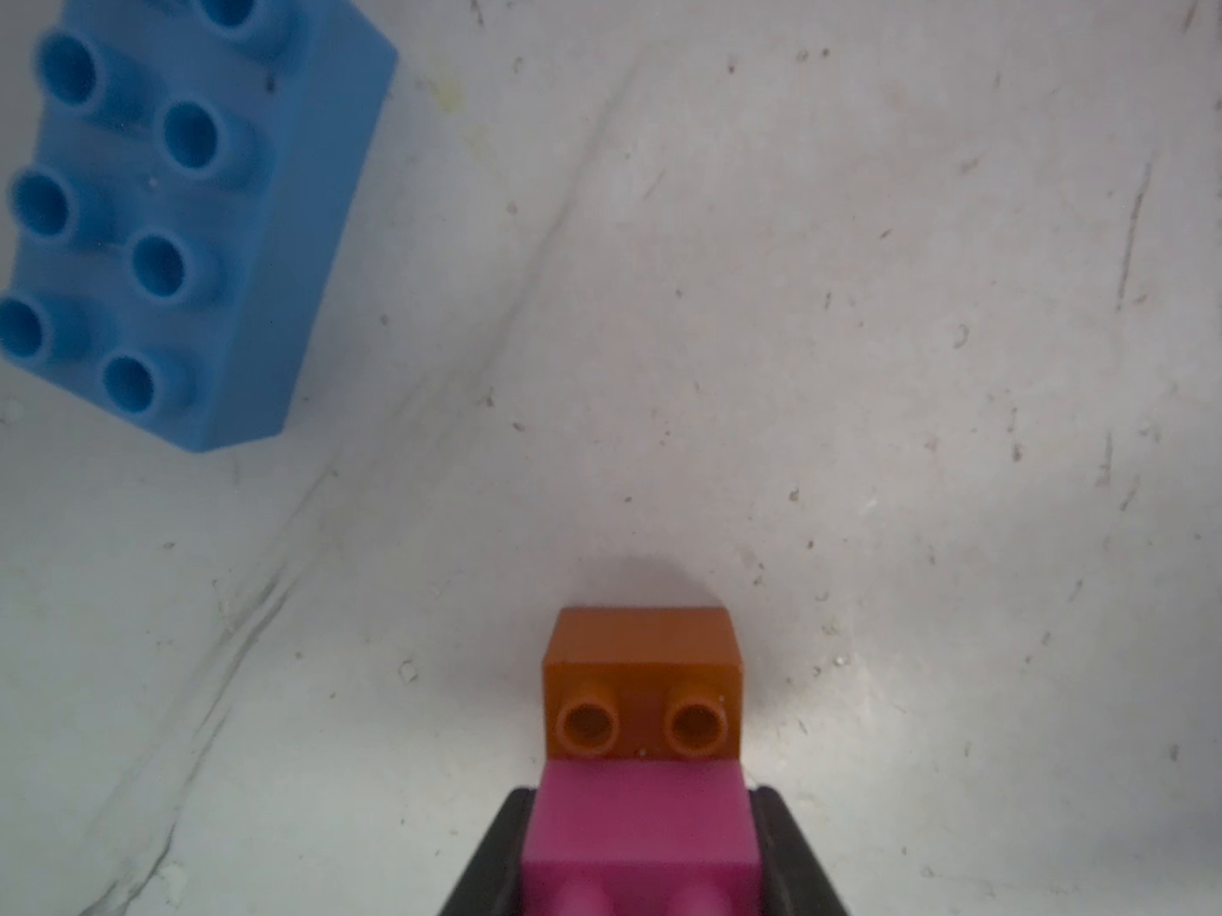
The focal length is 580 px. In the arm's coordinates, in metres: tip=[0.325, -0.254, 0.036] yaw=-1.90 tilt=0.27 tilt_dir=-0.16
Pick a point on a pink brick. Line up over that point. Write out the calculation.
Pink brick: pixel (640, 847)
Spot straight below the gripper: (650, 822)
Error right in the image ≈ 0.000 m
Error up in the image ≈ 0.010 m, ignoring height (the point only appears below the landing spot because of the viewpoint)
Image right, in the arm's axes = (cos(yaw), sin(yaw)) = (cos(-1.90), sin(-1.90)) = (-0.323, -0.946)
Image up, in the arm's axes = (-sin(yaw), cos(yaw)) = (0.946, -0.323)
Move = error right × image right + error up × image up = 0.000 × (-0.323, -0.946) + 0.010 × (0.946, -0.323) = (0.009, -0.003) m
Goal = tip + move = (0.325, -0.254) + (0.009, -0.003) = (0.334, -0.257) m
Length of the move = √(0.009² + (-0.003)²) = 0.009 m
Lined up before moving (within 0.02 m)? 0.009 < 0.02, so yes
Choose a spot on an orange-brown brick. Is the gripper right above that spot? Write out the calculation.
Orange-brown brick: pixel (643, 691)
Spot straight below the gripper: (650, 822)
Error right in the image ≈ -0.001 m
Error up in the image ≈ 0.023 m
Image right, in the arm's axes = (cos(yaw), sin(yaw)) = (cos(-1.90), sin(-1.90)) = (-0.323, -0.946)
Image up, in the arm's axes = (-sin(yaw), cos(yaw)) = (0.946, -0.323)
Move = error right × image right + error up × image up = -0.001 × (-0.323, -0.946) + 0.023 × (0.946, -0.323) = (0.022, -0.006) m
Goal = tip + move = (0.325, -0.254) + (0.022, -0.006) = (0.347, -0.260) m
Length of the move = √(0.022² + (-0.006)²) = 0.023 m
Lined up (within 0.02 m)? 0.023 ≥ 0.02, so no
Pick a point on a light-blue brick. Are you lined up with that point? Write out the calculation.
Light-blue brick: pixel (181, 216)
Spot straight below the gripper: (650, 822)
Error right in the image ≈ -0.064 m
Error up in the image ≈ 0.087 m
Image right, in the arm's axes = (cos(yaw), sin(yaw)) = (cos(-1.90), sin(-1.90)) = (-0.323, -0.946)
Image up, in the arm's axes = (-sin(yaw), cos(yaw)) = (0.946, -0.323)
Move = error right × image right + error up × image up = -0.064 × (-0.323, -0.946) + 0.087 × (0.946, -0.323) = (0.103, 0.032) m
Goal = tip + move = (0.325, -0.254) + (0.103, 0.032) = (0.428, -0.222) m
Length of the move = √(0.103² + 0.032²) = 0.108 m
Lined up (within 0.02 m)? 0.108 ≥ 0.02, so no
